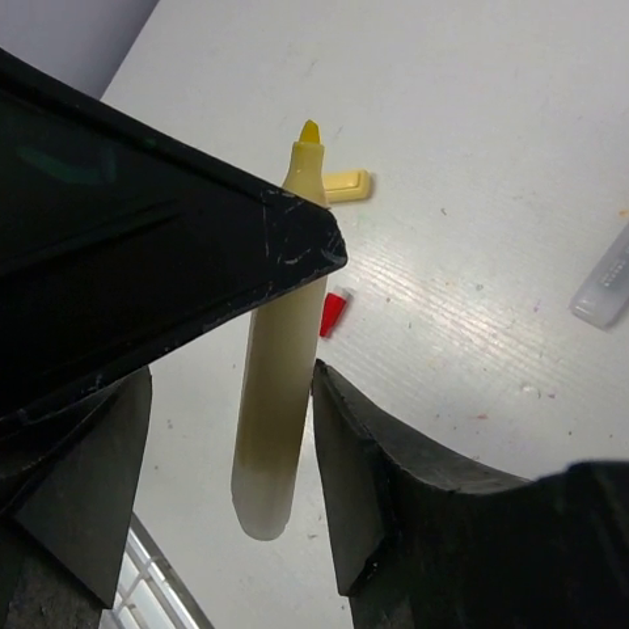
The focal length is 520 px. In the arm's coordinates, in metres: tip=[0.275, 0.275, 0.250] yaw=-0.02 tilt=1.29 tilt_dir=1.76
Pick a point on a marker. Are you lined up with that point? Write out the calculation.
Marker: at (277, 393)
Going straight down, the gripper lands at: (228, 375)
Offset right in the picture ≈ 0.023 m
Offset up in the picture ≈ -0.010 m
Picture right, in the arm's axes = (cos(yaw), sin(yaw)) = (cos(-0.02), sin(-0.02)) = (1.000, -0.020)
Picture up, in the arm's axes = (-sin(yaw), cos(yaw)) = (0.020, 1.000)
Move = offset right * picture right + offset up * picture up = 0.023 * (1.000, -0.020) + (-0.010) * (0.020, 1.000) = (0.023, -0.010) m
New position = tip + move = (0.275, 0.275) + (0.023, -0.010) = (0.298, 0.265) m
Length of the move = sqrt(0.023^2 + (-0.010)^2) = 0.025 m
Lined up (within 0.02 m)? 0.025 >= 0.02, so no
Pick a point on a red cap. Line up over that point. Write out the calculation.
Red cap: at (336, 312)
Going straight down, the gripper lands at: (228, 375)
Offset right in the picture ≈ -0.069 m (measured parallel to the ground, though from here the point appears right of the landing spot)
Offset up in the picture ≈ 0.101 m
Picture right, in the arm's axes = (cos(yaw), sin(yaw)) = (cos(-0.02), sin(-0.02)) = (1.000, -0.020)
Picture up, in the arm's axes = (-sin(yaw), cos(yaw)) = (0.020, 1.000)
Move = offset right * picture right + offset up * picture up = -0.069 * (1.000, -0.020) + 0.101 * (0.020, 1.000) = (-0.067, 0.102) m
New position = tip + move = (0.275, 0.275) + (-0.067, 0.102) = (0.208, 0.377) m
Length of the move = sqrt((-0.067)^2 + 0.102^2) = 0.122 m
Lined up before moving (within 0.02 m)? 0.122 >= 0.02, so no
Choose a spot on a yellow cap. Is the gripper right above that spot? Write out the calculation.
Yellow cap: at (349, 186)
Going straight down, the gripper lands at: (228, 375)
Offset right in the picture ≈ -0.047 m (measured parallel to the ground, though from here the point appears right of the landing spot)
Offset up in the picture ≈ 0.199 m
Picture right, in the arm's axes = (cos(yaw), sin(yaw)) = (cos(-0.02), sin(-0.02)) = (1.000, -0.020)
Picture up, in the arm's axes = (-sin(yaw), cos(yaw)) = (0.020, 1.000)
Move = offset right * picture right + offset up * picture up = -0.047 * (1.000, -0.020) + 0.199 * (0.020, 1.000) = (-0.043, 0.200) m
New position = tip + move = (0.275, 0.275) + (-0.043, 0.200) = (0.232, 0.475) m
Length of the move = sqrt((-0.043)^2 + 0.200^2) = 0.205 m
Lined up (within 0.02 m)? 0.205 >= 0.02, so no
